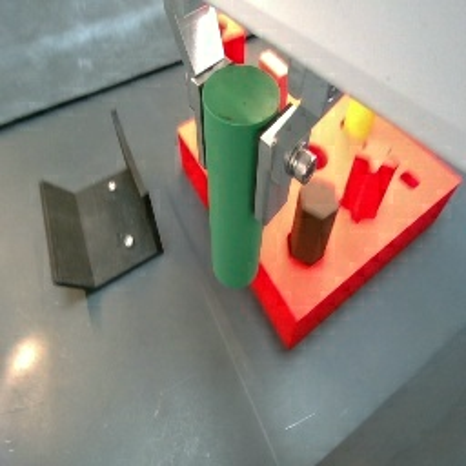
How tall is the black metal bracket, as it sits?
2.4 inches
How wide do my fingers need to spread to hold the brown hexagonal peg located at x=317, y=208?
1.2 inches
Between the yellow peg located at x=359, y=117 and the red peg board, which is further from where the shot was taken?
the yellow peg
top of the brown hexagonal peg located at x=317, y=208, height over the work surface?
3.9 inches
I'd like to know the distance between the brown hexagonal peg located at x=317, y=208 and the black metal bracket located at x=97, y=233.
9.8 inches
